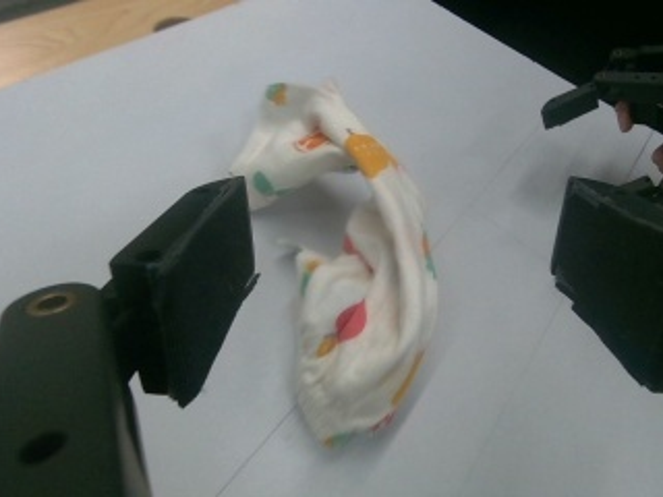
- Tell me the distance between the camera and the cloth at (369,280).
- 23.3 cm
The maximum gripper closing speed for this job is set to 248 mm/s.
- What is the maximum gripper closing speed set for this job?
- The maximum gripper closing speed is set to 248 mm/s.
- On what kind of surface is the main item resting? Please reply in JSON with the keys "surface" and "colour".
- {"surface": "flat, smooth tabletop-like surface", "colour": "pale grey"}
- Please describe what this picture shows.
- The picture shows a crumpled white cloth with a colourful print lying on a pale surface, with dark gripper jaws on either side.
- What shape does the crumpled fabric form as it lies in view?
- The fabric forms a curved, hook-like shape that is open on its left side.
